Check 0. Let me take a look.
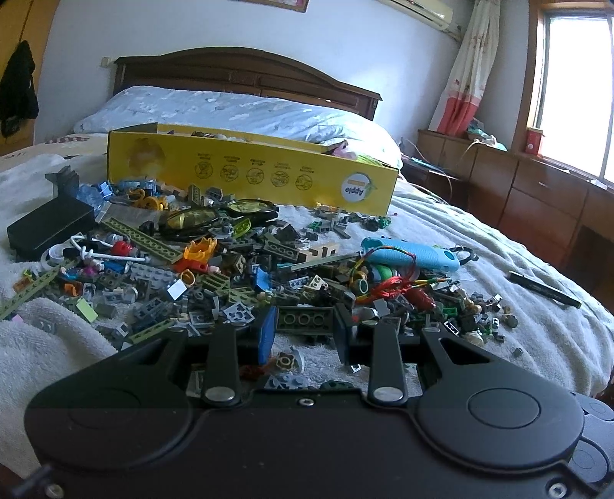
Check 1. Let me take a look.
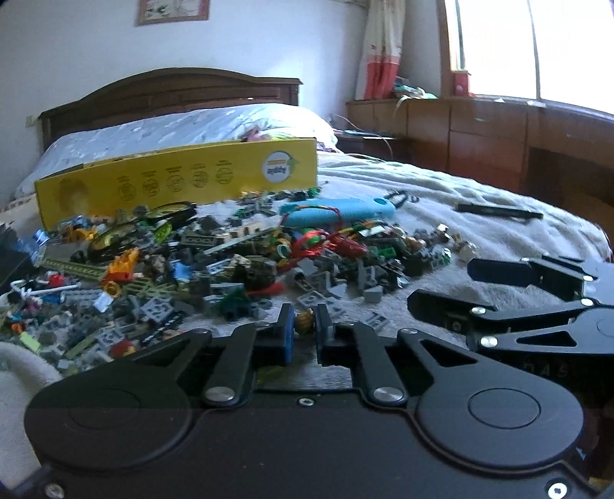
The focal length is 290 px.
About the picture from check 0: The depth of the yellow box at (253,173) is 43.0 centimeters.
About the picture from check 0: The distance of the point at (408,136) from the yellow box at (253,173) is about 228.5 centimeters.
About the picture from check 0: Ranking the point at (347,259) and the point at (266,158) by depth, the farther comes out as the point at (266,158).
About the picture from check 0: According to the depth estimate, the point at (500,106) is 173.8 centimeters from the camera.
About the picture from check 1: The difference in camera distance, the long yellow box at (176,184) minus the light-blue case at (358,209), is 10.0 centimeters.
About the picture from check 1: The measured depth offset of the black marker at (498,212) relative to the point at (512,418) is 32.1 centimeters.
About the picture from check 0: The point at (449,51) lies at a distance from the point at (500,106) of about 77.3 centimeters.
